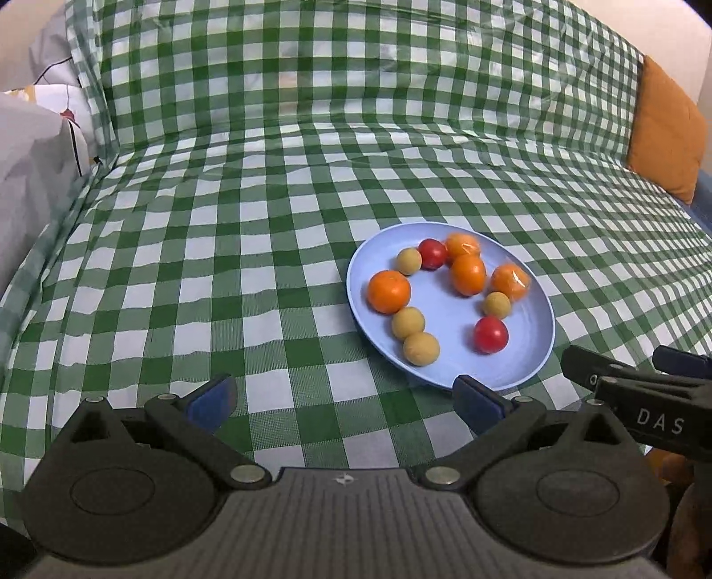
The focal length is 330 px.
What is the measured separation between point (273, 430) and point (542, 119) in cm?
83.2

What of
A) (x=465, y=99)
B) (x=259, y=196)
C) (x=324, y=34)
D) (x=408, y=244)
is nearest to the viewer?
(x=408, y=244)

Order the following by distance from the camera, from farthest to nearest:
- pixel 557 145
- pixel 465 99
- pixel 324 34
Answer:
pixel 557 145
pixel 465 99
pixel 324 34

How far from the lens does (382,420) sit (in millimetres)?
223

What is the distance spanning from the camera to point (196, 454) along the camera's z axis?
6.3 centimetres

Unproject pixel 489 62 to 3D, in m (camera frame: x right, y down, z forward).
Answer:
(0.296, -0.492, 0.516)

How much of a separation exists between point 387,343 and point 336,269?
98mm

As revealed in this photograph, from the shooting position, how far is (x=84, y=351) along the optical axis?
0.224 m

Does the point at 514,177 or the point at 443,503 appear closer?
the point at 443,503

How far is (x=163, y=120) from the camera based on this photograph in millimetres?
457

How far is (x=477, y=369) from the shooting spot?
0.849ft

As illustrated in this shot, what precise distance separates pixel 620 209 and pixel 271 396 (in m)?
0.755

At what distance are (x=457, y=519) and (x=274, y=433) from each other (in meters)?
0.186

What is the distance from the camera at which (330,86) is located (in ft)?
1.670

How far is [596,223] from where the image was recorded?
44.6cm

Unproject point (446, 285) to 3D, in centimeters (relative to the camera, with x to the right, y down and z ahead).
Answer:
(9.7, -1.3, 31.9)

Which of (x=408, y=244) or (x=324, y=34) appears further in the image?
(x=324, y=34)

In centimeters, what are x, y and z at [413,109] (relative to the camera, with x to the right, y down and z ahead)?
(13.1, -37.4, 57.4)

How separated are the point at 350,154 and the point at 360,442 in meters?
0.413

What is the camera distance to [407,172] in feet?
1.506

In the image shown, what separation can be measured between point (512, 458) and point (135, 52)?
67.1 centimetres

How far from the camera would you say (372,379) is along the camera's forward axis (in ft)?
0.804

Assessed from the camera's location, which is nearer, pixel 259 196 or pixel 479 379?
pixel 479 379
